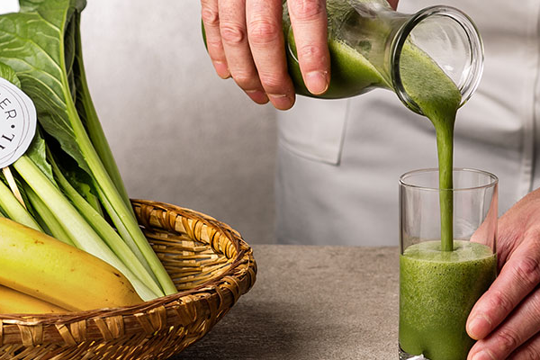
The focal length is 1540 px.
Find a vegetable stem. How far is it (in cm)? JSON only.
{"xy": [76, 221], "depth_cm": 116.1}
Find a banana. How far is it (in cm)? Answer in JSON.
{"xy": [22, 258], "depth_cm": 103.2}
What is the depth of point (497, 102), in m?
1.486
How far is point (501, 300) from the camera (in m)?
1.017
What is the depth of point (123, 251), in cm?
116.0
